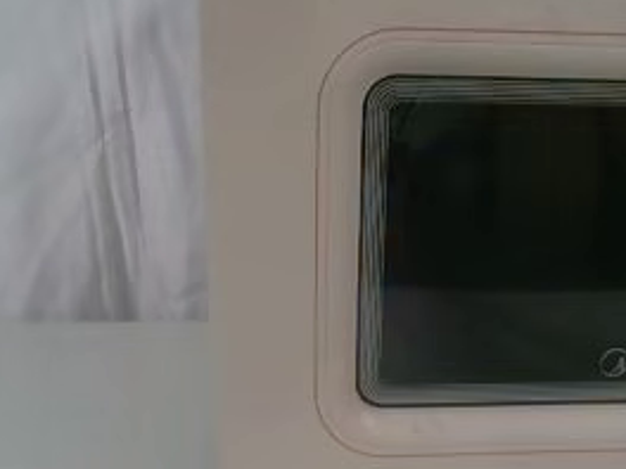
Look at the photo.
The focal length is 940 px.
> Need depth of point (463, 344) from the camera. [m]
0.360 m
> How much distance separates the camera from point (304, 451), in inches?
14.5 in
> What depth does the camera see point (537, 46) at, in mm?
319 mm
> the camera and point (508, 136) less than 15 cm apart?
no
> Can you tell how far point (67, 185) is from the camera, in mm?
671 mm
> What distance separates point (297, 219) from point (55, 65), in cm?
37.2 cm
